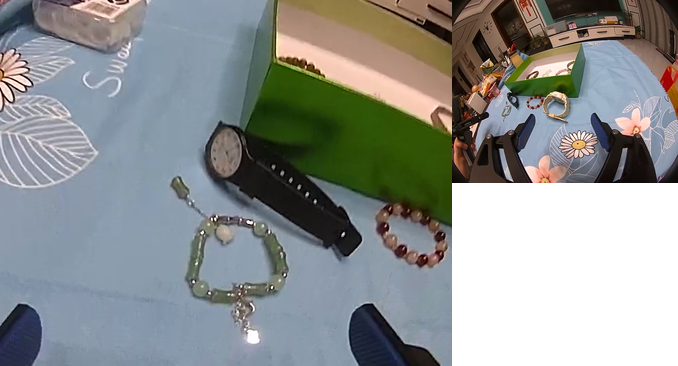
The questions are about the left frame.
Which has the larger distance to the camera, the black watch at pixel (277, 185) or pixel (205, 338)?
the black watch at pixel (277, 185)
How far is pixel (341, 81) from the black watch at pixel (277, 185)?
approximately 7.7 inches
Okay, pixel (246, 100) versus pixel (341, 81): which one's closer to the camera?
pixel (246, 100)
